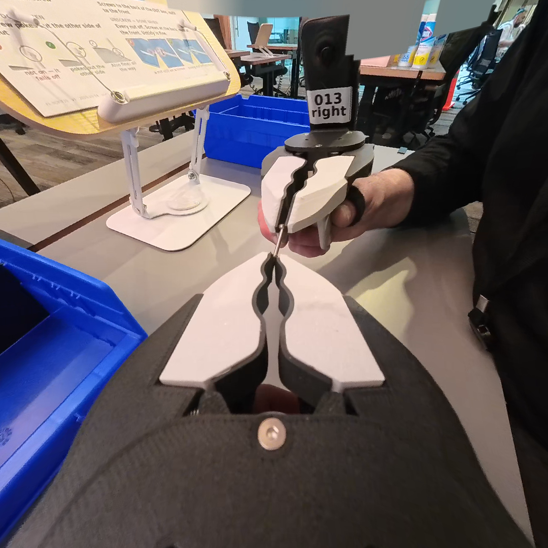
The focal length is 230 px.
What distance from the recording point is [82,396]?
0.519 ft

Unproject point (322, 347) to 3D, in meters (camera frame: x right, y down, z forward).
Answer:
(0.015, 0.023, 0.073)

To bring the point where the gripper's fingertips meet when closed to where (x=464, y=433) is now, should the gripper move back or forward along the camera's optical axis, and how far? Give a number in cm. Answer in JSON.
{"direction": "back", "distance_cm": 9.0}

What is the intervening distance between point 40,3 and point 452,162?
18.93 inches

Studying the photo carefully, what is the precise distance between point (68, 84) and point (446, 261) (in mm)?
483

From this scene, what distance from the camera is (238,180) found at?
497 mm

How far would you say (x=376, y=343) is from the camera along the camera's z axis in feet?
0.243

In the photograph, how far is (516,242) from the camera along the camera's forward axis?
204 millimetres

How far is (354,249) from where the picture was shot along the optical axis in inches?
13.67

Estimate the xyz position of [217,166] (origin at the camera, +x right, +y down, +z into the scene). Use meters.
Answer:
(-0.134, -0.257, 0.548)

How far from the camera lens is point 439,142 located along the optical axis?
0.336m

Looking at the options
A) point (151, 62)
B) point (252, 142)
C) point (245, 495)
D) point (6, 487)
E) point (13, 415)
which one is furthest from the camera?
point (252, 142)

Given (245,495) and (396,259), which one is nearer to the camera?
(245,495)

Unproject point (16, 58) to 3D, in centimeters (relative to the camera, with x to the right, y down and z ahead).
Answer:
(-21.6, -18.1, 19.3)

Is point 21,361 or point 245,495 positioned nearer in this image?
point 245,495

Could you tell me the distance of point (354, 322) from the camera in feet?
0.268

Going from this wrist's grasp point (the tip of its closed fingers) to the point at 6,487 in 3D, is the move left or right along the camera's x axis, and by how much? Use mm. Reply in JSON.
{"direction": "left", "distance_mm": 147}

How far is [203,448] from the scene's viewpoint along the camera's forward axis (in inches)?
1.83

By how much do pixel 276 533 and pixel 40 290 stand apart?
0.285m

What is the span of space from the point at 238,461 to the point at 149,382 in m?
0.033

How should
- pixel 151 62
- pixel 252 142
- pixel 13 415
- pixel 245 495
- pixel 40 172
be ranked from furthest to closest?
1. pixel 40 172
2. pixel 252 142
3. pixel 151 62
4. pixel 13 415
5. pixel 245 495

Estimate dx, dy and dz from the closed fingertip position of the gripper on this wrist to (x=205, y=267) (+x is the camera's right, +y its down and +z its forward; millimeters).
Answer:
(-94, 1, 173)

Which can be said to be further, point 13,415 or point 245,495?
point 13,415

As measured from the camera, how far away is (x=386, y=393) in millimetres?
61

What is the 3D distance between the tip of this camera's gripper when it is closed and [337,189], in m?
0.062

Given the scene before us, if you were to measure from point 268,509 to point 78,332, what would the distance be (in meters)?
0.290

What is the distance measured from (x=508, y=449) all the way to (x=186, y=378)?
0.871 feet
